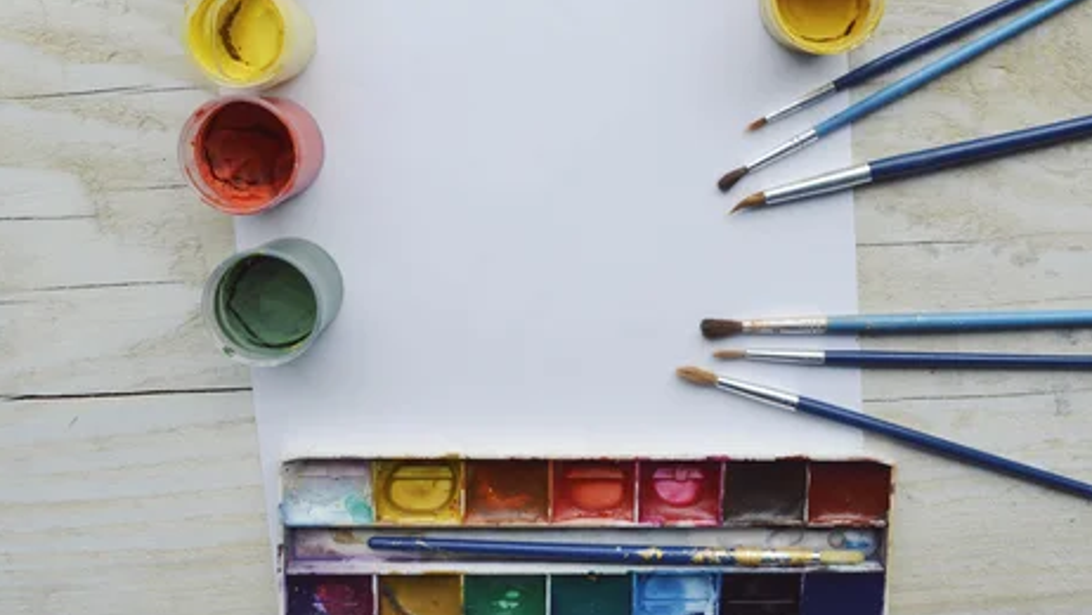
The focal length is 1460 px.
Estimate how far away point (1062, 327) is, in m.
0.492
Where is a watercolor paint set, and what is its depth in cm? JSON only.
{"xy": [568, 514], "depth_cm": 48.5}
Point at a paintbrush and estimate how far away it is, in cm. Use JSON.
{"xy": [996, 145], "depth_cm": 48.5}
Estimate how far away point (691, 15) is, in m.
0.486
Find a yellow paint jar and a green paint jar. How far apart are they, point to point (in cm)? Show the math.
Yellow paint jar: pixel (247, 34), depth ≈ 46.8 cm
Green paint jar: pixel (273, 301), depth ≈ 47.1 cm
Offset across the image ≈ 8.6 cm
Depth offset = 47.1 − 46.8 = 0.3 cm
Straight-line distance = √(offset across the image² + depth offset²) = √(8.6² + 0.3²) = 8.6 cm
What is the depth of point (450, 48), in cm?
48.3
